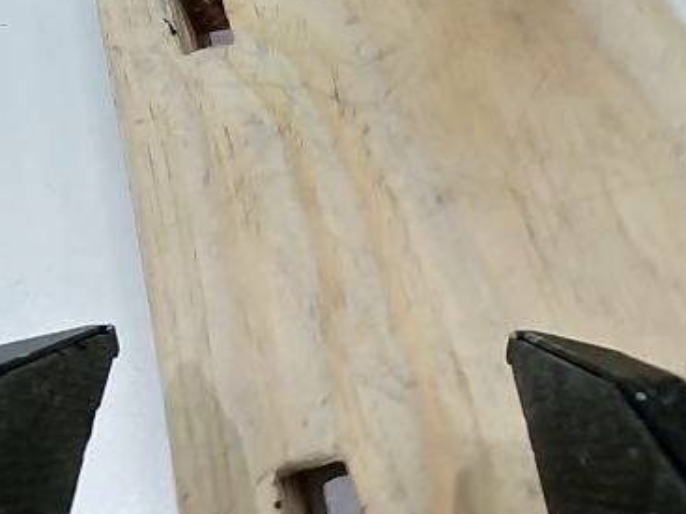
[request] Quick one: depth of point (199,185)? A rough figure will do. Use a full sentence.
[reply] The estimated depth of point (199,185) from the camera is 5 inches.
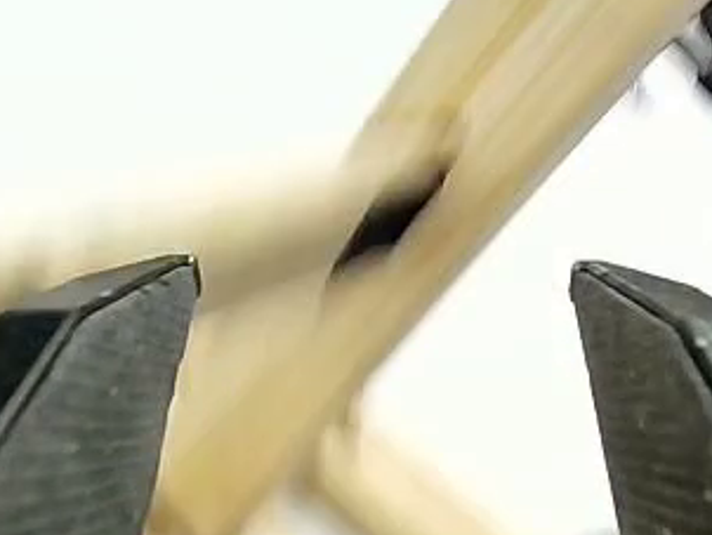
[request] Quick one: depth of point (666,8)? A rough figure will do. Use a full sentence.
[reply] The estimated depth of point (666,8) from the camera is 6 inches.
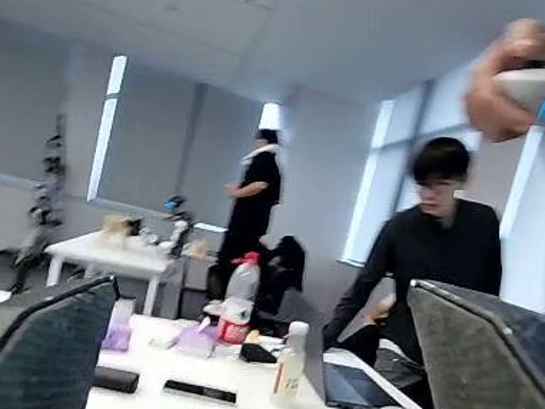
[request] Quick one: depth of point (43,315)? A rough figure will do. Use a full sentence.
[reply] The estimated depth of point (43,315) from the camera is 3 inches.
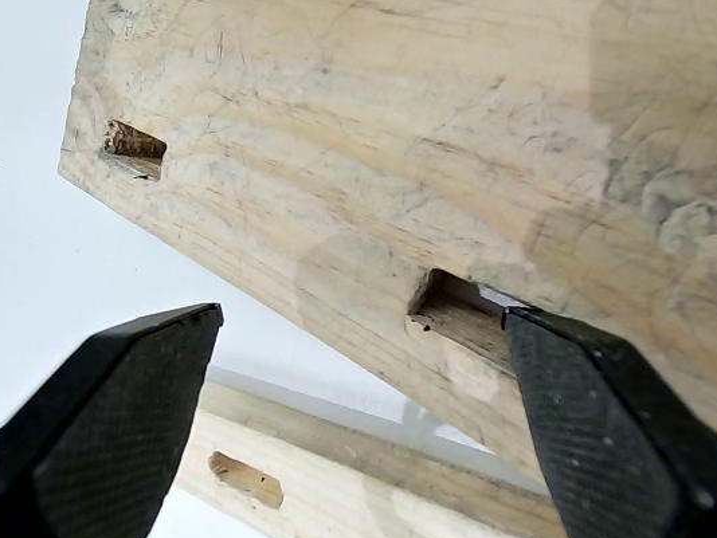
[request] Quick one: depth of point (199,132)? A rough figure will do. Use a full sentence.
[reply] The estimated depth of point (199,132) from the camera is 5 inches.
